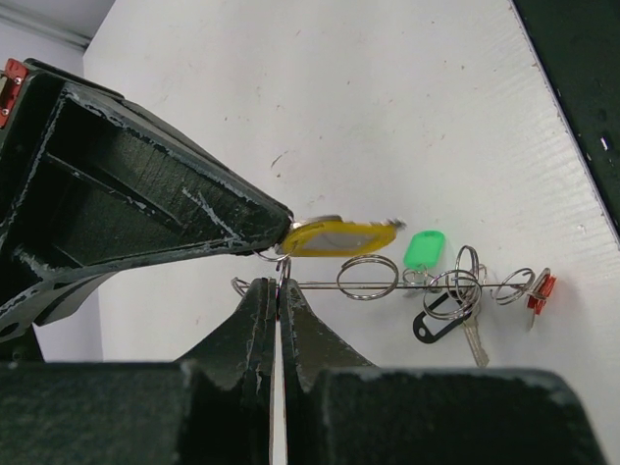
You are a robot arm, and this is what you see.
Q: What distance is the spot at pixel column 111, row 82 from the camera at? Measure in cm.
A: 75.0 cm.
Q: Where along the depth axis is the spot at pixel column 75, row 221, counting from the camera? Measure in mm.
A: 156 mm.
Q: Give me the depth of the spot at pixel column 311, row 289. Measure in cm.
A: 40.4 cm.
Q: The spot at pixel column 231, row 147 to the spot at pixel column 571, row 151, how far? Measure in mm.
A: 353 mm.
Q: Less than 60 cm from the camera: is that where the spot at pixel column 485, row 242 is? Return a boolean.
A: True
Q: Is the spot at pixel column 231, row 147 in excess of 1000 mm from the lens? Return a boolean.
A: False
